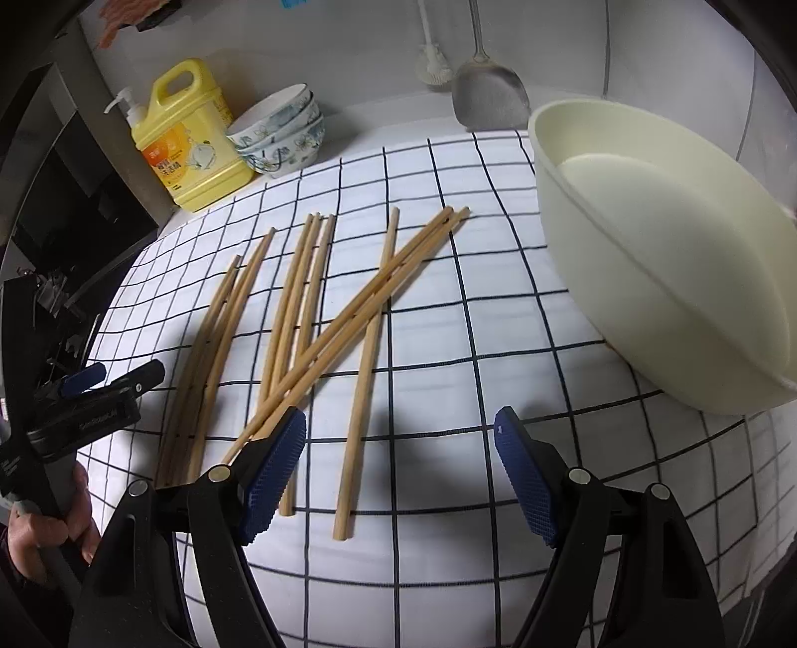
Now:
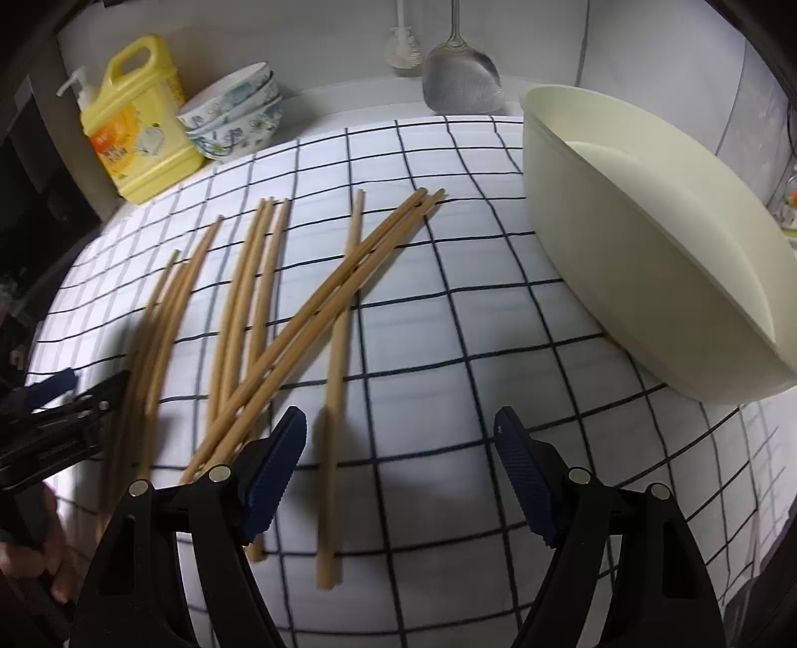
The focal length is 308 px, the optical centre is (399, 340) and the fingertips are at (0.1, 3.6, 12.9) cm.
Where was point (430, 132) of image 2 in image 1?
[459, 150]
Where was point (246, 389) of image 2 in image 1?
[292, 376]
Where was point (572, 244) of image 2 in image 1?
[570, 259]
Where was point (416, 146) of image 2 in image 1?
[446, 164]
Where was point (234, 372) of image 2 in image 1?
[284, 362]
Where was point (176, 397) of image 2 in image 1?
[233, 381]
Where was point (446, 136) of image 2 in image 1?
[474, 154]
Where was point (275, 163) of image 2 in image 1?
[320, 180]
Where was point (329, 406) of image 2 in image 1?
[358, 392]
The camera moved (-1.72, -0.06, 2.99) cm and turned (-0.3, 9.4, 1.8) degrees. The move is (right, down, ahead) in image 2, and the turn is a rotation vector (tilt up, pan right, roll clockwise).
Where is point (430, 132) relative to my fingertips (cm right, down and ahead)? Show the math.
Same point in image 1: (459, 150)
Lens distortion: too large to triangulate
Estimated depth: about 23.6 cm
Right of the camera: about 2.8 cm
Down from the camera: about -19.1 cm
From the fingertips = (right, down, depth) - fingertips = (2.8, -19.1, 23.6) - (0.1, 3.6, 12.9) = (2.7, -22.7, 10.7) cm
If I closed now, would that point be between the fingertips? no
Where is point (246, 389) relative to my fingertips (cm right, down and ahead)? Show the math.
Same point in image 1: (292, 376)
Lens distortion: too large to triangulate
Estimated depth: about 13.6 cm
Right of the camera: about -7.5 cm
Down from the camera: about 2.4 cm
From the fingertips = (right, down, depth) - fingertips = (-7.5, 2.4, 13.6) - (0.1, 3.6, 12.9) = (-7.6, -1.2, 0.7) cm
If I closed now, would that point be between the fingertips? no
